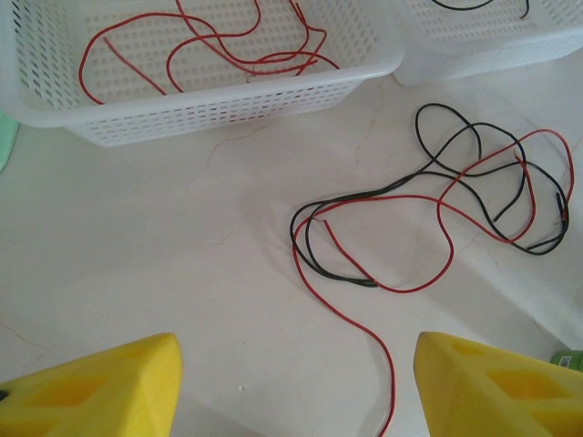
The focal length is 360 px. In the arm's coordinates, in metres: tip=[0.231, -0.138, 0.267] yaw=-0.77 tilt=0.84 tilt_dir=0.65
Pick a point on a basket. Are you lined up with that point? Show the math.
Basket: pixel (46, 34)
Going straight down, the gripper lands at: (252, 358)
Gap right in the image ≈ -0.212 m
Gap up in the image ≈ 0.290 m
Image right, in the arm's axes = (cos(yaw), sin(yaw)) = (cos(-0.77), sin(-0.77)) = (0.718, -0.696)
Image up, in the arm's axes = (-sin(yaw), cos(yaw)) = (0.696, 0.718)
Move = gap right * image right + gap up * image up = -0.212 * (0.718, -0.696) + 0.290 * (0.696, 0.718) = (0.050, 0.356) m
New position = tip + move = (0.231, -0.138) + (0.050, 0.356) = (0.281, 0.218) m
Length of the move = sqrt(0.050^2 + 0.356^2) = 0.359 m
Lined up (within 0.02 m)? 0.359 >= 0.02, so no
